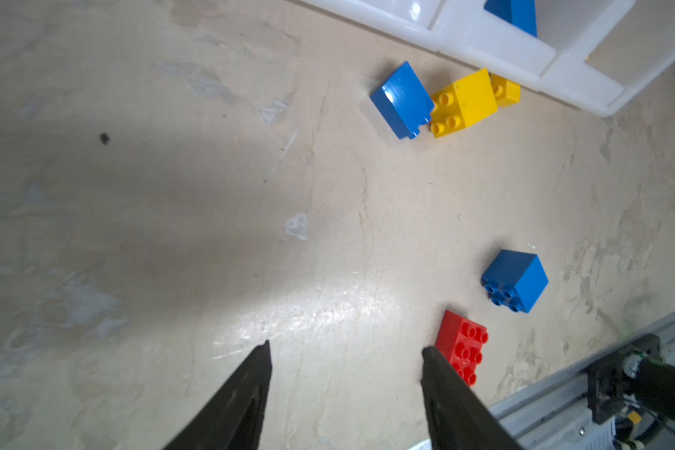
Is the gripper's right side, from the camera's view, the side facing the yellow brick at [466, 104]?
yes
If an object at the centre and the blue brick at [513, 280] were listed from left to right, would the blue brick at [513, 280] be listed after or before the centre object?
after
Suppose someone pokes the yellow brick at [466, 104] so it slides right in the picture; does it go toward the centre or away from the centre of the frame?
away from the centre
